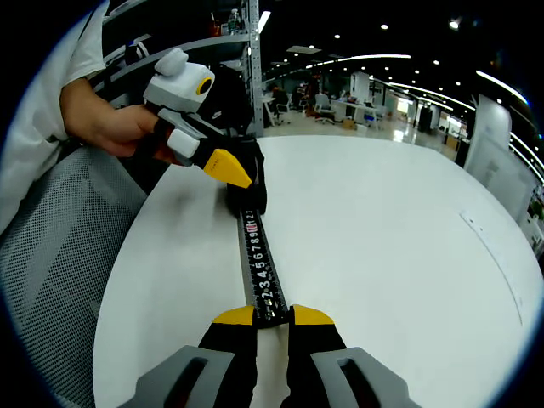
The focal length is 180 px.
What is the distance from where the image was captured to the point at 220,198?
26.6 centimetres

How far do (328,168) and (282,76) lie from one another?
5.725 metres

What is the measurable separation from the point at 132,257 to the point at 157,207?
0.110m

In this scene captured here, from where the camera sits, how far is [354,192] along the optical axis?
264 millimetres

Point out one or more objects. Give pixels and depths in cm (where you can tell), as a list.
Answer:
- case (250, 199): 21.3 cm
- mesh chair (60, 254)

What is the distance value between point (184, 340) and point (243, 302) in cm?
6.2

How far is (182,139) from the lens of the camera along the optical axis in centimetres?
16.0

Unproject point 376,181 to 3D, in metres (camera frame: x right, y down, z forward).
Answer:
(0.189, -0.063, 0.291)

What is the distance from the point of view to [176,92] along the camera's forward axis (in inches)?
5.49

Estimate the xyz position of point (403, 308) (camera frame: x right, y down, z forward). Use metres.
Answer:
(0.114, 0.083, 0.114)

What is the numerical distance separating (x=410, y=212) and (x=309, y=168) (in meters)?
0.201

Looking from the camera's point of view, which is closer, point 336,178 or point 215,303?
point 215,303

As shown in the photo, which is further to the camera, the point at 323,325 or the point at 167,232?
the point at 167,232

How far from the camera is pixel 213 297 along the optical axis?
0.140m

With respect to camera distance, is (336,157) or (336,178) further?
(336,157)

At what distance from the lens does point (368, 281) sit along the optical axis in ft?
0.470

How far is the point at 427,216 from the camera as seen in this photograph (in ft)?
0.669

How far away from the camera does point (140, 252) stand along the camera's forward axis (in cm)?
17.9
